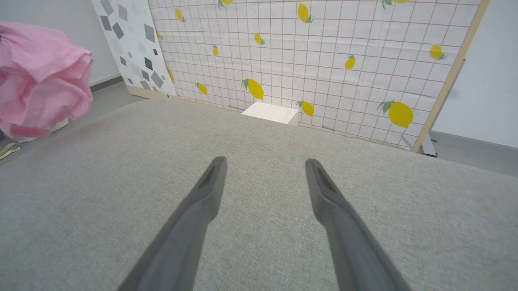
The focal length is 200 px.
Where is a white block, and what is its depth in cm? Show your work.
Location: (269, 112)
Edge pixels: (247, 108), (299, 117)
Apparent span = √((299 − 247)² + (117 − 108)²) = 53 px
Actual span ≈ 21.6 cm
Distance from the camera = focal length × actual span / apparent span = 200 × 21.6 / 53 = 81.5 cm
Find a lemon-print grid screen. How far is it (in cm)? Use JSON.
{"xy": [323, 60], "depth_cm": 65.6}
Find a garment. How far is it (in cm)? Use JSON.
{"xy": [40, 81], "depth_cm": 24.0}
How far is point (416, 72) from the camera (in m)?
0.548
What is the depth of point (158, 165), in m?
0.261
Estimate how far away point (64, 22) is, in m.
1.243
